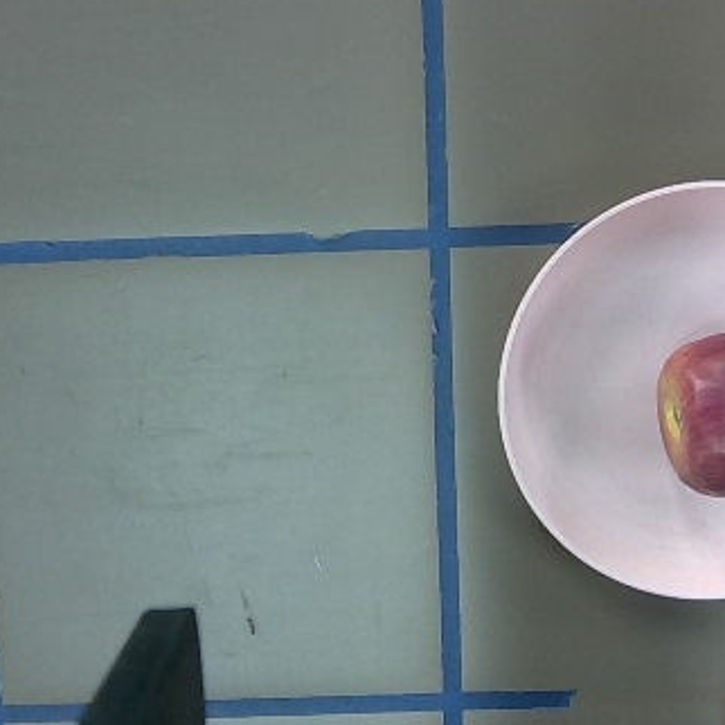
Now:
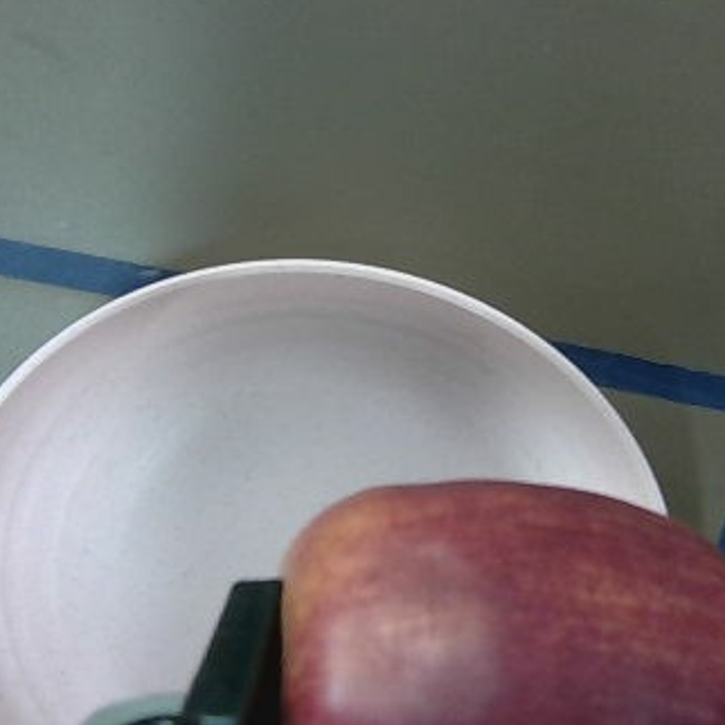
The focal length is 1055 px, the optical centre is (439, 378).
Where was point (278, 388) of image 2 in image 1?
[658, 271]
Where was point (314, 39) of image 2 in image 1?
[642, 81]
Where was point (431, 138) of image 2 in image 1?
[712, 117]
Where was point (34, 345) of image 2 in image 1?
[519, 281]
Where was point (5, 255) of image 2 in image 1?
[498, 234]
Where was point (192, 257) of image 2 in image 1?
[597, 212]
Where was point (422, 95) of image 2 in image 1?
[703, 96]
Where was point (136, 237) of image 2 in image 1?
[566, 208]
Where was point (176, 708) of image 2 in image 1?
on the gripper
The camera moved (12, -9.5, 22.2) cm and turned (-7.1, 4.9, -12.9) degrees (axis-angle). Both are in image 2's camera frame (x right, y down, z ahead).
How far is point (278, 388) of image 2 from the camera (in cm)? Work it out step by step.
Match in image 1: (658, 271)
Lens distortion: small
With the camera's turn undone = (658, 271) rotated by (7.1, -4.9, 12.9) degrees = (602, 182)
Shift in x = 602 - 278 = 324 px
Pixels from centre = 602 - 439 = 163 px
Depth = (focal length * move right - pixels from centre * move ahead) / shift = (1055 * 12 - 163 * 22.2) / 324 = (12660 - 3618.6) / 324 = 9041.4 / 324 = 27.9 cm
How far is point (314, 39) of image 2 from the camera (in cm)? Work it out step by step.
Match in image 1: (642, 81)
Lens distortion: small
With the camera's turn undone = (642, 81) rotated by (7.1, -4.9, 12.9) degrees = (634, -14)
Shift in x = 634 - 314 = 320 px
Pixels from centre = 634 - 439 = 195 px
Depth = (focal length * move right - pixels from centre * move ahead) / shift = (1055 * 12 - 195 * 22.2) / 320 = (12660 - 4329) / 320 = 8331 / 320 = 26.0 cm
